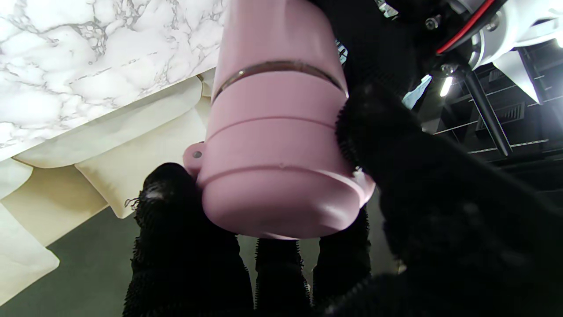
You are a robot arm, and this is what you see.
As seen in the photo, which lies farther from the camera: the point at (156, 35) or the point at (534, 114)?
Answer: the point at (534, 114)
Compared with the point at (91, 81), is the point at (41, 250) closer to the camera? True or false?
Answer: false
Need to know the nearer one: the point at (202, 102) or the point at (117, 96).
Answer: the point at (117, 96)
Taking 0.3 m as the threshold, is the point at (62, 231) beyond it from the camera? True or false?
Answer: true
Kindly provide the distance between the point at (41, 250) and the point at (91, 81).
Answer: around 0.341 m
